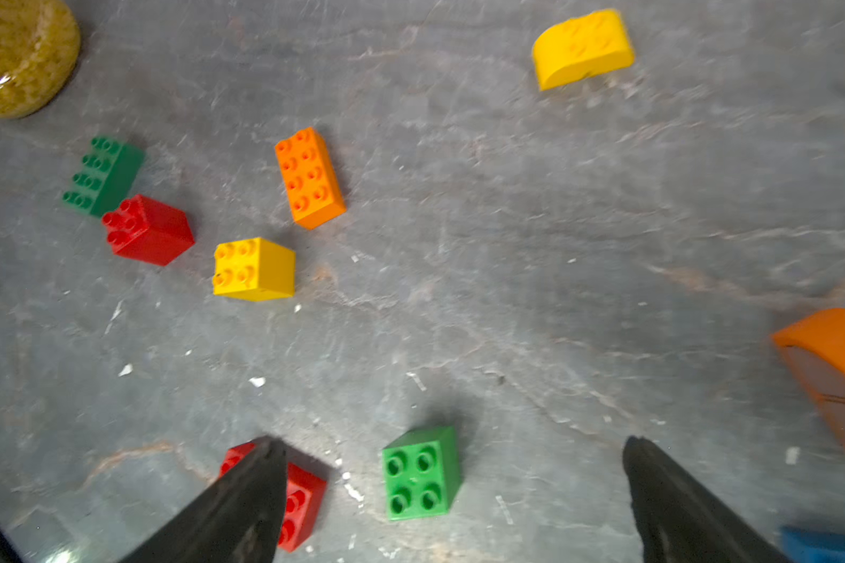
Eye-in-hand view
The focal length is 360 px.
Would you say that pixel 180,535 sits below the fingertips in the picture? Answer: Yes.
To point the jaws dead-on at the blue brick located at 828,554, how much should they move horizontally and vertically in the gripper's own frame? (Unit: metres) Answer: It's 0.166 m to the right and 0.096 m down in the gripper's frame.
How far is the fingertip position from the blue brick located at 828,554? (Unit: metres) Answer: Distance is 0.193 m.
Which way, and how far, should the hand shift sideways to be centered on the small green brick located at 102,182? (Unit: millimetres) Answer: Roughly 297 mm to the left.
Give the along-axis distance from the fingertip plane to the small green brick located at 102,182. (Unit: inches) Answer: Around 8.9 in to go.
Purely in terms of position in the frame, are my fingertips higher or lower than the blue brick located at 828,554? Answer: The fingertips are higher in the frame.
